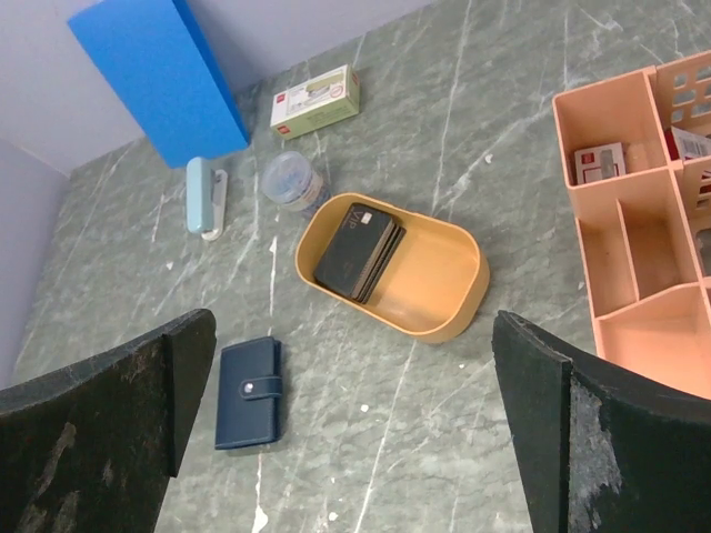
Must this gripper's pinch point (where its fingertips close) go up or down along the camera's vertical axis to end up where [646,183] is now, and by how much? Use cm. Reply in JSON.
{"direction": "up", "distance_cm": 7.3}

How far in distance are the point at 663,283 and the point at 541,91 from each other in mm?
231

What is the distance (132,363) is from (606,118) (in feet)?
1.240

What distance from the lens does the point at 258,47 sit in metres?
0.664

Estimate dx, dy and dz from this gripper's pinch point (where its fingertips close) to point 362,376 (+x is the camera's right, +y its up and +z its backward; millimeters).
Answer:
(8, -85, -302)

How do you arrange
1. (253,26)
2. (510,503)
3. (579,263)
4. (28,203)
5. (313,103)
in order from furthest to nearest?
(28,203) > (253,26) > (313,103) > (579,263) > (510,503)

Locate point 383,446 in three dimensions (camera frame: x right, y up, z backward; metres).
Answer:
(0.025, -0.156, -0.417)

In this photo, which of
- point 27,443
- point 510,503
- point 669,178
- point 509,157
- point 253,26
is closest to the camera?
point 27,443

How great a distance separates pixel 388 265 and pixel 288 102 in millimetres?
265

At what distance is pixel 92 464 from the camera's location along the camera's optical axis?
0.087 m

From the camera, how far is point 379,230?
466mm

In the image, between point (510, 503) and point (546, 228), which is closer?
point (510, 503)

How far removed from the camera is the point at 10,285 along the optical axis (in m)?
0.809

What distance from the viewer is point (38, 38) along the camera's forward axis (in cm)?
66.2

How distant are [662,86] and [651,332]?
17.5 cm

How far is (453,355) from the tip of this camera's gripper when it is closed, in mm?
286

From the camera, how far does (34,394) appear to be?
8.8 centimetres

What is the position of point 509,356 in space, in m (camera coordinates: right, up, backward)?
(0.041, -0.024, -0.128)

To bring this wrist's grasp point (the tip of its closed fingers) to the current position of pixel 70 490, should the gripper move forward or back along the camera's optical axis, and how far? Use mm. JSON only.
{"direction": "back", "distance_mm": 68}

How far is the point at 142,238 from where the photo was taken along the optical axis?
71.6 centimetres

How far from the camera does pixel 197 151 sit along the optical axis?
0.701 metres

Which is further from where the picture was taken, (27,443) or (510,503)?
(510,503)

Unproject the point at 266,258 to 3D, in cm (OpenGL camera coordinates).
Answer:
(-10.5, 1.0, -57.3)

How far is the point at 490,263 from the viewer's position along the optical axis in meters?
0.429

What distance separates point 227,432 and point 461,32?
506 mm

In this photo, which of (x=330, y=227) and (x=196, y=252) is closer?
(x=330, y=227)

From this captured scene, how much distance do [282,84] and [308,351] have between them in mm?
396
